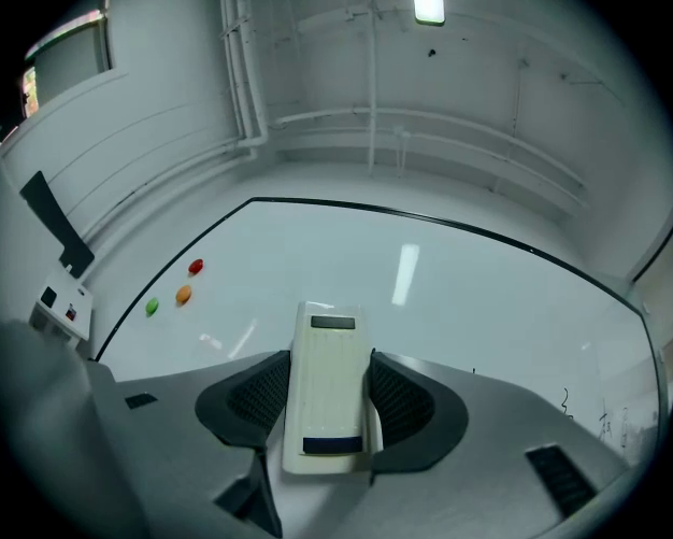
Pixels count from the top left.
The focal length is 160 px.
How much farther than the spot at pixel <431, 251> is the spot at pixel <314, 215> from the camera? About 3.6 inches further away.
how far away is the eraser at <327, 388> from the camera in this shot About 3.2 inches from the camera.
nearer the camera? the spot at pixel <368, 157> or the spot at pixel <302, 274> That would be the spot at pixel <302, 274>.
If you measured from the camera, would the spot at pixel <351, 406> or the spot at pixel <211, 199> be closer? I'd say the spot at pixel <351, 406>.
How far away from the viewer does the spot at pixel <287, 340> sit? Maybe 5.5 inches.
